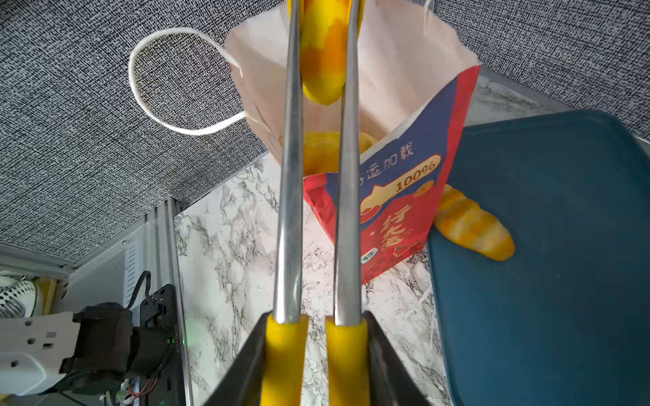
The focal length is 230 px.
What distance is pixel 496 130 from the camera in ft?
1.247

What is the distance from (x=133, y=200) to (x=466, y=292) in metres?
0.674

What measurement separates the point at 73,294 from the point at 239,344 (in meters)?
0.467

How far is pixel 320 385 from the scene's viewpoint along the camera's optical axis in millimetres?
294

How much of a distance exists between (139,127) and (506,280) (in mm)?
645

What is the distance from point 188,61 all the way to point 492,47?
22.61 inches

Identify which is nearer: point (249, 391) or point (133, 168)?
point (249, 391)

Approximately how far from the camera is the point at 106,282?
50.5 centimetres

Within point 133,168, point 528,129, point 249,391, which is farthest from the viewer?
point 133,168

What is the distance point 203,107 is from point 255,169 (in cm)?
15.9

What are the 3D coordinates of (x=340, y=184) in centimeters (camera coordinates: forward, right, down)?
(7.9, 0.8, -0.4)

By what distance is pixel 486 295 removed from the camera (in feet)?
0.922

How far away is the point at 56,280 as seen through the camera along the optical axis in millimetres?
543

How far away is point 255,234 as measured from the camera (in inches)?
17.48

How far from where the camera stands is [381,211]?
180 mm

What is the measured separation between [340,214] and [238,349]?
368 mm

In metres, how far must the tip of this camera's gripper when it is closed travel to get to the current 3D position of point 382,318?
0.252

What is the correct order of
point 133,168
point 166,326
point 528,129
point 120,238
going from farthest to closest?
point 120,238, point 133,168, point 166,326, point 528,129

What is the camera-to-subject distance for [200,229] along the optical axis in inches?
19.47

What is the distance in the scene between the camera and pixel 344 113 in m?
0.084

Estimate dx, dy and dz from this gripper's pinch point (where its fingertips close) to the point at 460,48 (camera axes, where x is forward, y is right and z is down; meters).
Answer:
(0.050, 0.091, -0.139)

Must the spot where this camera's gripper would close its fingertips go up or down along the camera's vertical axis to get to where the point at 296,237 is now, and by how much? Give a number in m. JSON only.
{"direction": "up", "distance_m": 0.039}

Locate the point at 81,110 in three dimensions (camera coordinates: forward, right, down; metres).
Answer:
(0.387, -0.401, -0.138)

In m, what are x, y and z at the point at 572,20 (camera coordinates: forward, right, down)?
(0.321, 0.362, -0.233)

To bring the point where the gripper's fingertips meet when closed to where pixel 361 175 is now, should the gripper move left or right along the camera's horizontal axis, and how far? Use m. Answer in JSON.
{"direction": "right", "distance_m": 0.026}

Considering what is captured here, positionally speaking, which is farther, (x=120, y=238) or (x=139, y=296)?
(x=120, y=238)

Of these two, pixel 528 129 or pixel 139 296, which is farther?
pixel 139 296
